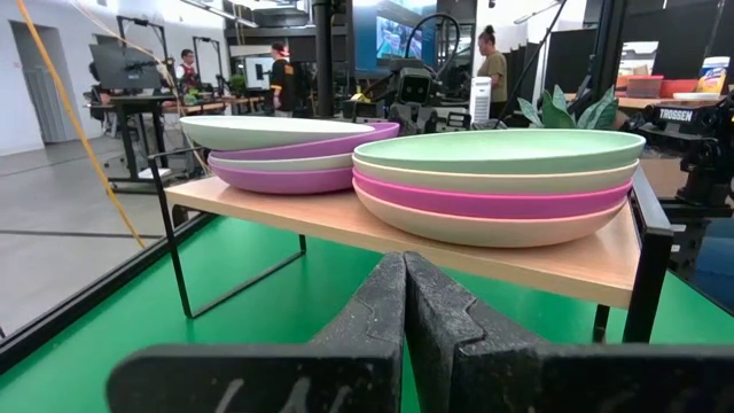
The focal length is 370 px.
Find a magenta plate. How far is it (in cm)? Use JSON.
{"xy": [479, 205], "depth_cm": 20.0}
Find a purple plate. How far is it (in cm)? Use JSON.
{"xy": [335, 147], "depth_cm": 31.6}
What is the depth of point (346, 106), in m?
1.154
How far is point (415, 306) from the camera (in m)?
0.084
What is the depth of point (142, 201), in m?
3.669
